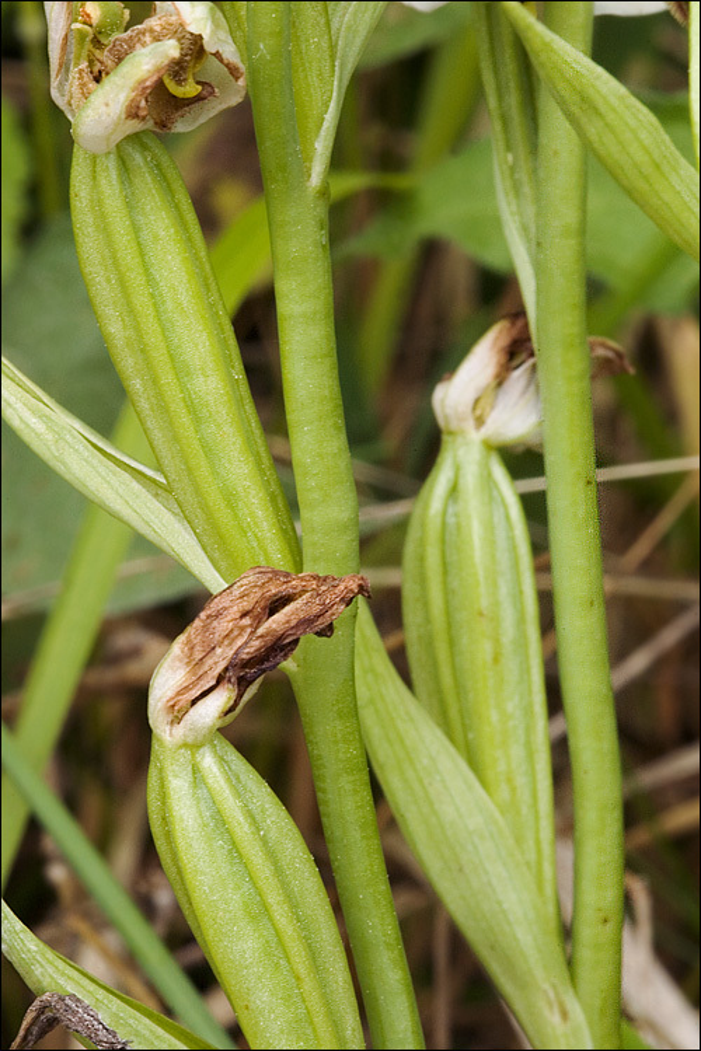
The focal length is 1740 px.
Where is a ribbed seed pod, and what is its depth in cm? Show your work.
Pixel: (482, 597)
Edges: (474, 349), (554, 921)
Span in pixels = √((554 - 474)² + (921 - 349)²) = 578 px
Actual span ≈ 3.3 cm
Depth = focal length · actual span / span in pixels = 1740 · 3.3 / 578 = 9.9 cm
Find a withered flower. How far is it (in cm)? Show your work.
Pixel: (241, 645)
Edges: (152, 723), (356, 575)
Span in pixels = √((356 - 152)² + (723 - 575)²) = 252 px
Actual span ≈ 1.2 cm
Depth = focal length · actual span / span in pixels = 1740 · 1.2 / 252 = 8.3 cm
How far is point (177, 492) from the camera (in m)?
0.088
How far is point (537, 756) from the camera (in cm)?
9.7
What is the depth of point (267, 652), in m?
0.083
